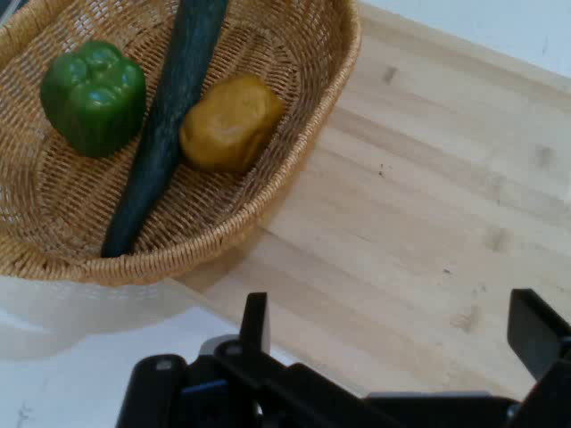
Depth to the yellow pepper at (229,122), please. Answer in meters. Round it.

Somewhere near 0.41 m.

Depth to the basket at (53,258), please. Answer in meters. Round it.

Somewhere near 0.34 m.

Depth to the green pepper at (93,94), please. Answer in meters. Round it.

Somewhere near 0.39 m.

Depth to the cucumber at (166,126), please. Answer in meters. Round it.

Somewhere near 0.42 m.

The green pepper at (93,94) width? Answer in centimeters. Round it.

Something like 8 cm.

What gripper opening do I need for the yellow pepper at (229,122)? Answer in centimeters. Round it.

Maybe 9 cm.

